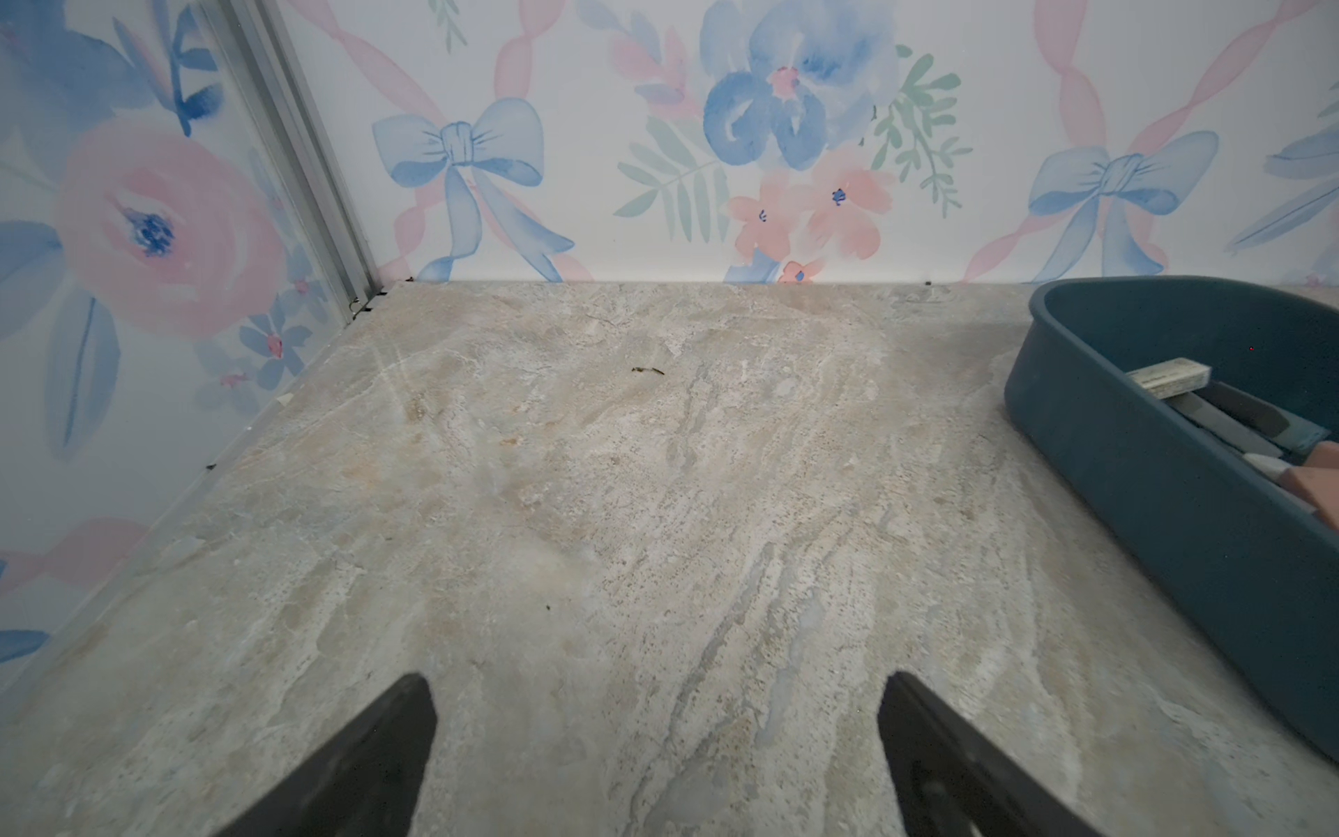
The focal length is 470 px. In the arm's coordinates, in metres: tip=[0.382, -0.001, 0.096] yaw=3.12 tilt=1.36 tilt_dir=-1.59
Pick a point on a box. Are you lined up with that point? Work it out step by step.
Box: pixel (1160, 508)
Going straight down, the gripper lands at: (664, 820)
Offset right in the picture ≈ 0.211 m
Offset up in the picture ≈ 0.092 m
Picture right, in the arm's axes = (cos(yaw), sin(yaw)) = (cos(3.12), sin(3.12)) = (-1.000, 0.022)
Picture up, in the arm's axes = (-sin(yaw), cos(yaw)) = (-0.022, -1.000)
Move = offset right · picture right + offset up · picture up = 0.211 · (-1.000, 0.022) + 0.092 · (-0.022, -1.000) = (-0.213, -0.087) m
Goal = tip + move = (0.382, -0.001) + (-0.213, -0.087) = (0.169, -0.088) m
Distance to move = √((-0.213)² + (-0.087)²) = 0.230 m
Lined up (within 0.02 m)? 0.230 ≥ 0.02, so no
